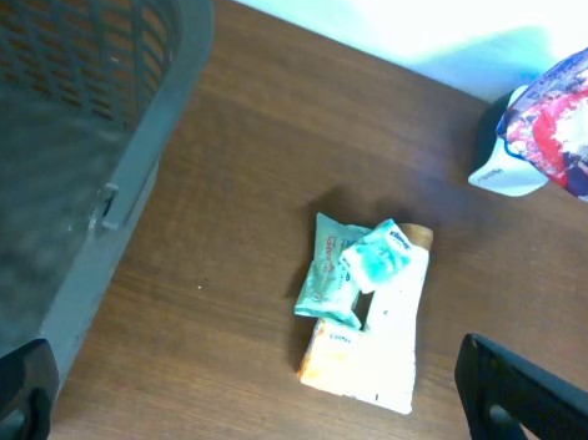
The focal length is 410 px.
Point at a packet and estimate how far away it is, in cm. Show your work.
Location: (328, 294)
Edges: (327, 317), (349, 224)
Apparent size = sqrt((349 - 327)**2 + (317 - 224)**2) = 96 px
Physical size ~ 11.6 cm
Distance from the camera = focal length * physical size / apparent size = 410 * 11.6 / 96 = 49.5 cm
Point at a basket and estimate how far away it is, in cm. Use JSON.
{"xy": [26, 85], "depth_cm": 44.2}
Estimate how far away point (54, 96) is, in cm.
44.8
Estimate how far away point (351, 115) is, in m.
0.559
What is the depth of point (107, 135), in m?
0.462
